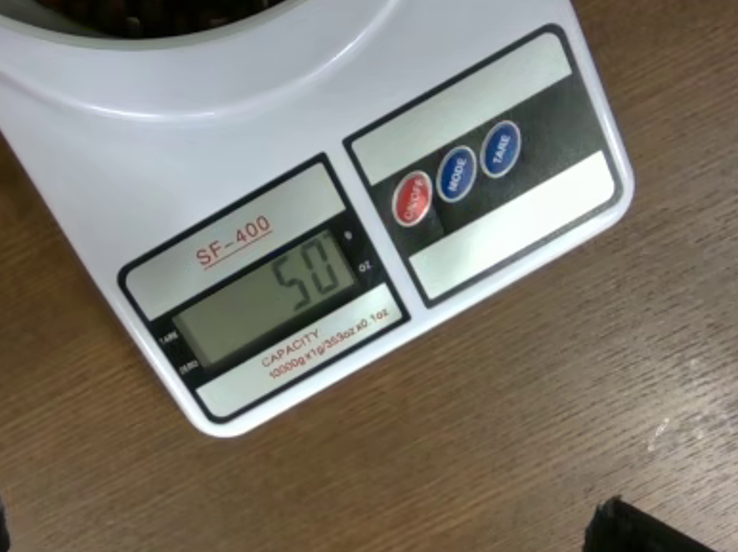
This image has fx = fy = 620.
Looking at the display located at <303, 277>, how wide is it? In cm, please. 1.7
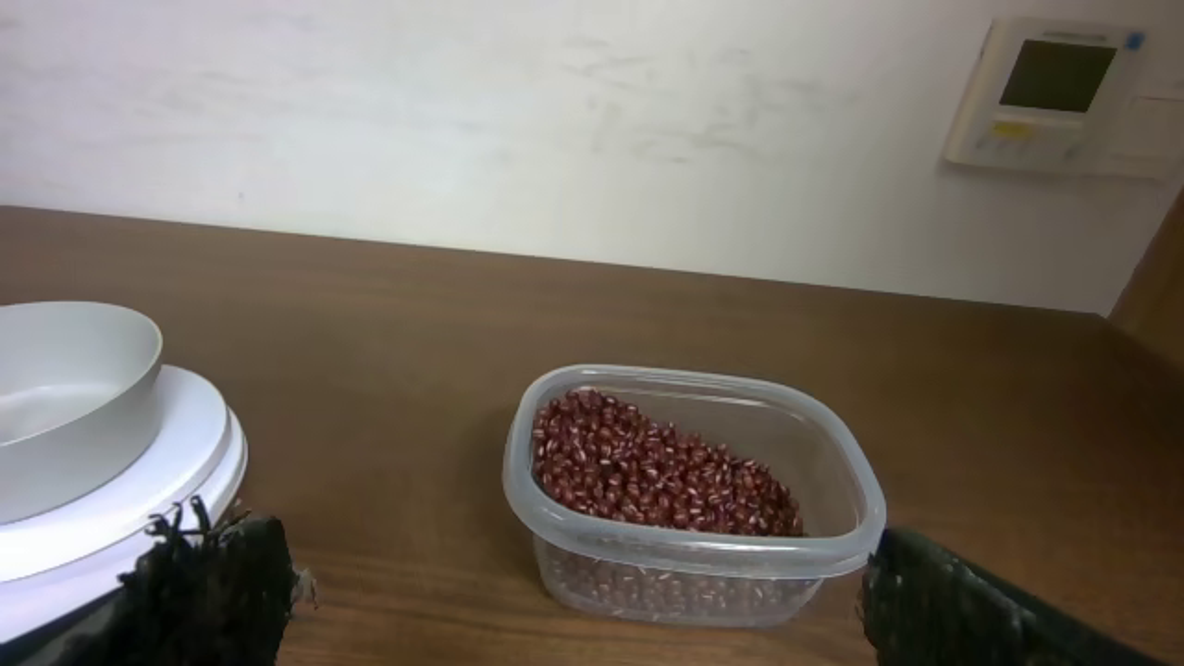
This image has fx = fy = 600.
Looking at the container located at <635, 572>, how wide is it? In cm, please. 15.5
